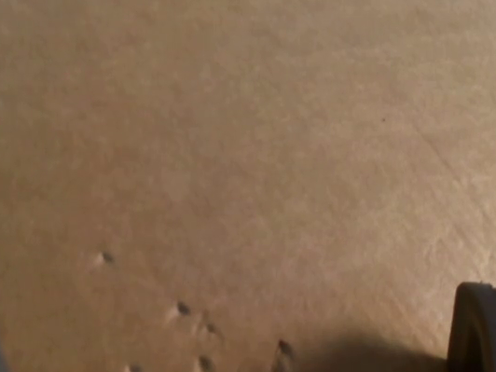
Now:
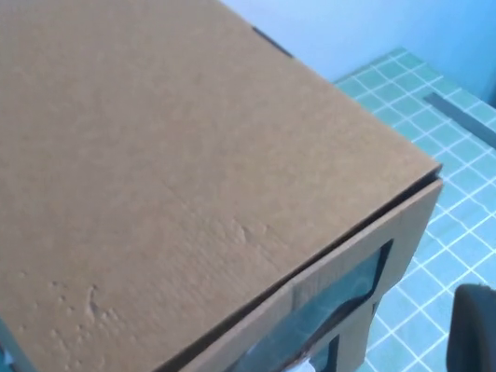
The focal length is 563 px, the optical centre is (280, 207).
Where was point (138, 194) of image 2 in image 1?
[370, 131]
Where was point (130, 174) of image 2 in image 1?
[353, 83]
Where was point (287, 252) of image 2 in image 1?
out of view
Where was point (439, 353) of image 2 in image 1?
out of view
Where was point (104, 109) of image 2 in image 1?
out of view
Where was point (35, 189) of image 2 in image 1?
[155, 47]
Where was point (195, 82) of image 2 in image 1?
out of view
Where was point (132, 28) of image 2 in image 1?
out of view
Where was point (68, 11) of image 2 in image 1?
out of view
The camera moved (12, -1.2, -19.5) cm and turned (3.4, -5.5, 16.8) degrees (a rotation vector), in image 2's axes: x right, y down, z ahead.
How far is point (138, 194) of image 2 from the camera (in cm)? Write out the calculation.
Match in image 1: (370, 131)
Lens distortion: small
Corrected for the turn = (370, 131) rotated by (-3.4, 5.5, -16.8) degrees = (403, 132)
Parallax in x = 403 - 138 = 265 px
Pixels from centre = 403 - 280 = 123 px
Depth = (focal length * move right - pixels from centre * move ahead) / parallax = (563 * 12 - 123 * (-19.5)) / 265 = (6756 - (-2398.5)) / 265 = 9154.5 / 265 = 34.5 cm
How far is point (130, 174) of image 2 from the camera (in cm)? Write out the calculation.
Match in image 1: (353, 83)
Lens distortion: small
Corrected for the turn = (353, 83) rotated by (-3.4, 5.5, -16.8) degrees = (372, 92)
Parallax in x = 372 - 130 = 242 px
Pixels from centre = 372 - 280 = 92 px
Depth = (focal length * move right - pixels from centre * move ahead) / parallax = (563 * 12 - 92 * (-19.5)) / 242 = (6756 - (-1794)) / 242 = 8550 / 242 = 35.3 cm
